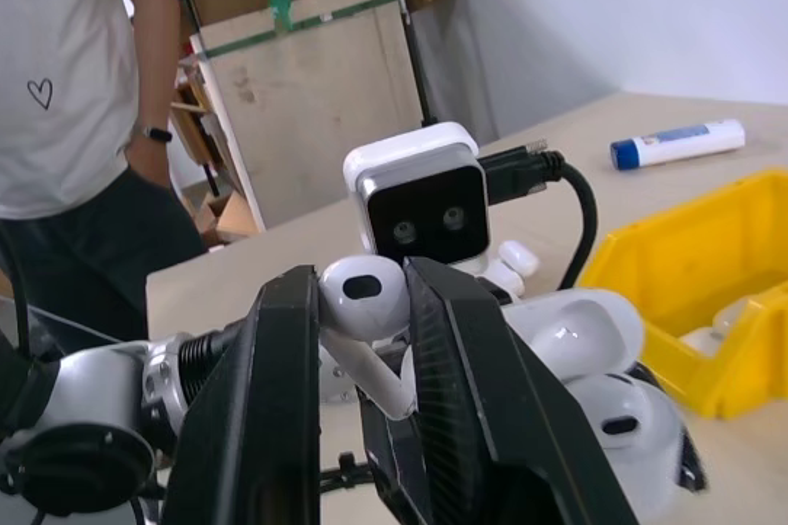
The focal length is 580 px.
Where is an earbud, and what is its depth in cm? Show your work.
Location: (364, 290)
Edges: (362, 255), (366, 342)
Span in pixels = √((366 − 362)² + (342 − 255)²) = 87 px
True span ≈ 1.5 cm
Distance from the camera = focal length × true span ÷ span in pixels = 580 × 1.5 ÷ 87 = 10.0 cm
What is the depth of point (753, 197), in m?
0.401
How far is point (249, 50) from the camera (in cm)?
102.9
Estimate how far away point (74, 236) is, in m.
0.943
